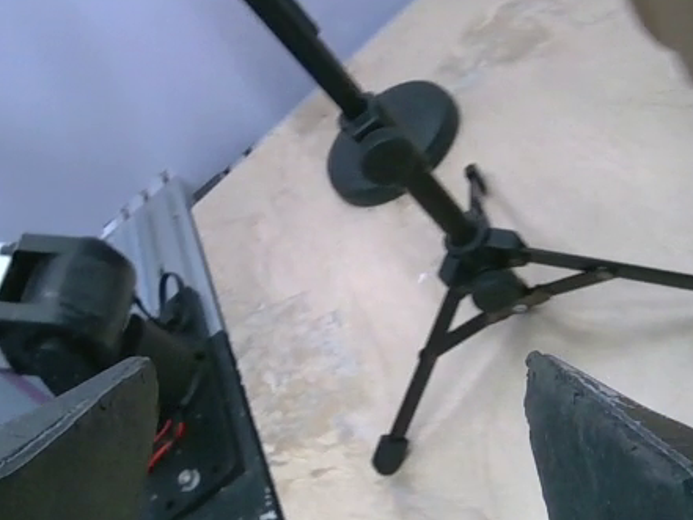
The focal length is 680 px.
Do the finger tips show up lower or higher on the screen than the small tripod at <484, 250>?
lower
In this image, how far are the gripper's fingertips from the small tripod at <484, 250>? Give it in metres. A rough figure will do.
0.18
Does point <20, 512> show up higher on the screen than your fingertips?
no
